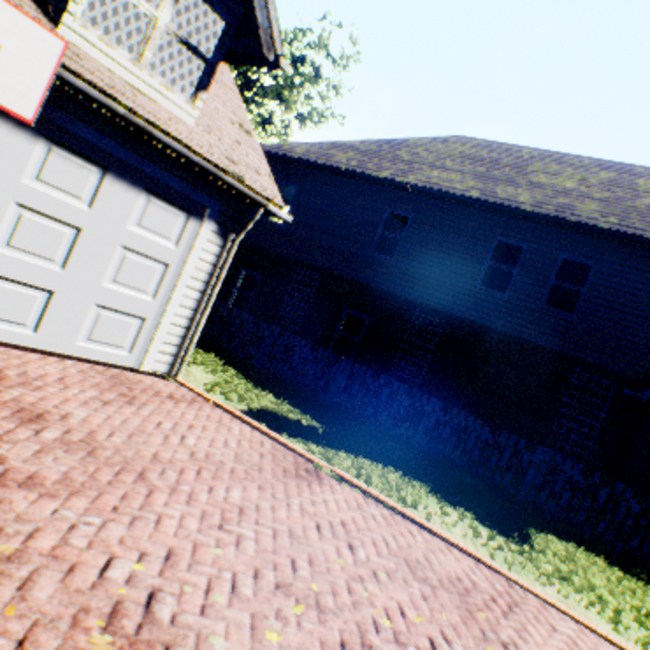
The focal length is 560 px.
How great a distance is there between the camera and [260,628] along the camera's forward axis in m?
3.77

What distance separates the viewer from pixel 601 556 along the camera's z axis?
892 cm

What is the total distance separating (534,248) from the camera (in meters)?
15.0

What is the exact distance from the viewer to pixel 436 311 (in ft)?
53.7

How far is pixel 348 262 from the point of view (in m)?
18.7

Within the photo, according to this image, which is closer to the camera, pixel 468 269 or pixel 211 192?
pixel 211 192

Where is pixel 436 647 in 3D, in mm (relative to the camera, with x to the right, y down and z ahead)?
(902, 2562, 4300)

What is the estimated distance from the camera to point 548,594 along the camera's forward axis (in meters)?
6.62

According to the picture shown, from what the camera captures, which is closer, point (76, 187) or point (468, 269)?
point (76, 187)

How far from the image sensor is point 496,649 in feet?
15.2

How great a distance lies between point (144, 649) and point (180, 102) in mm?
7758

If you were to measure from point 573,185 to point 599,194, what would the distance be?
1070 millimetres

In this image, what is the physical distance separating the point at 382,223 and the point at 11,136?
481 inches

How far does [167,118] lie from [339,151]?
13.5 meters

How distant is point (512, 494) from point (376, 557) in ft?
19.7

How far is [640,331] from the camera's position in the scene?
12920mm

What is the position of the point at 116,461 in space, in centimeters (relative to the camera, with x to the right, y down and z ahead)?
(-192, 131, 572)

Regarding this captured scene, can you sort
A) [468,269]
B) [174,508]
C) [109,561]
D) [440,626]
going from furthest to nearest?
1. [468,269]
2. [174,508]
3. [440,626]
4. [109,561]

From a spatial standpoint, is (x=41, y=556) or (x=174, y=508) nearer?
(x=41, y=556)

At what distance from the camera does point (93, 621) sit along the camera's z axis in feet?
10.9

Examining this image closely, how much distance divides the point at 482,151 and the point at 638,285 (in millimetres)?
9779

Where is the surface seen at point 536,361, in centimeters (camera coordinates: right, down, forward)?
(570, 96, 1427)

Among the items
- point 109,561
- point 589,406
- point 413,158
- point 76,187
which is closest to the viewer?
point 109,561
